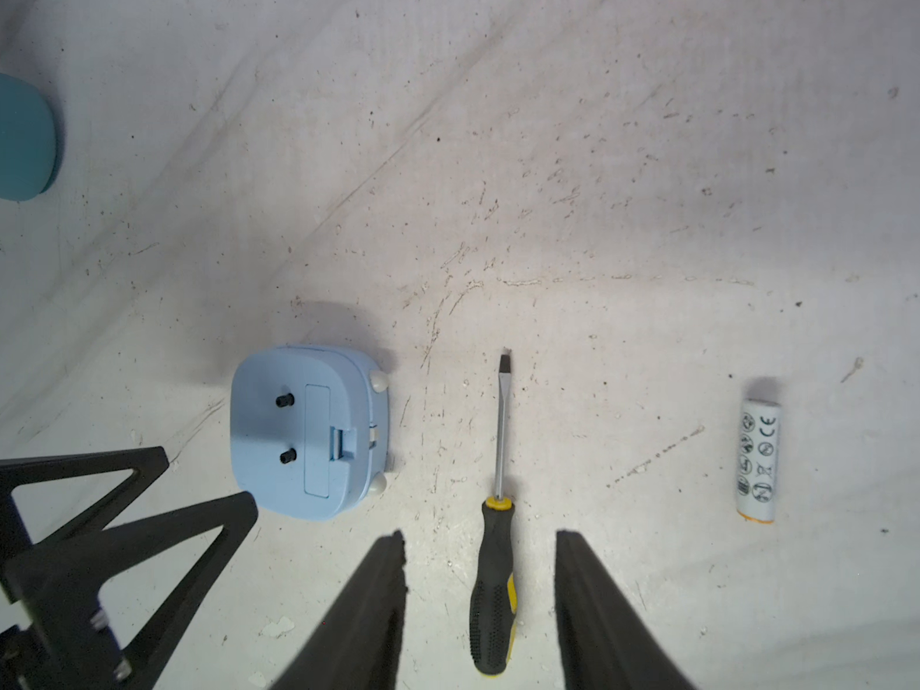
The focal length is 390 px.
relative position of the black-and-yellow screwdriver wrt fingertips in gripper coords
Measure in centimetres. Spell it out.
One centimetre right, twelve centimetres down, six centimetres forward
